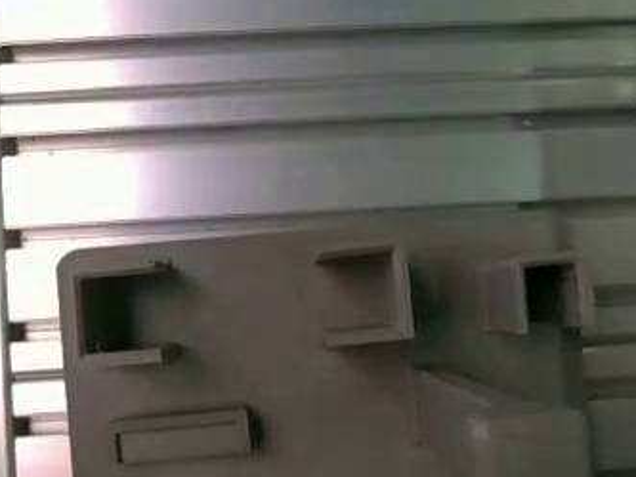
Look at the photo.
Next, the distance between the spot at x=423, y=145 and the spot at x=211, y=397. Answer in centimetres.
Around 14 cm, point to point.
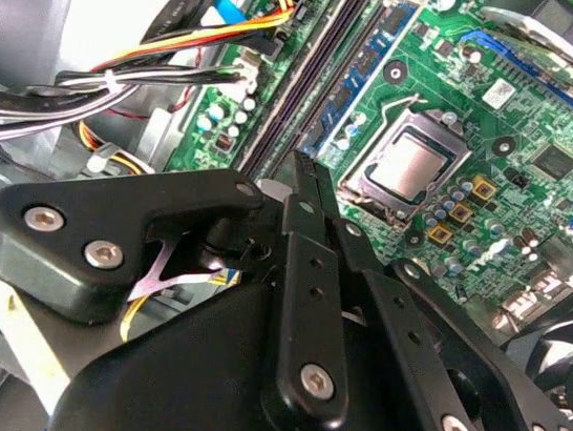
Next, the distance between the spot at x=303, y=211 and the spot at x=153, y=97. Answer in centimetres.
Around 16 cm, point to point.
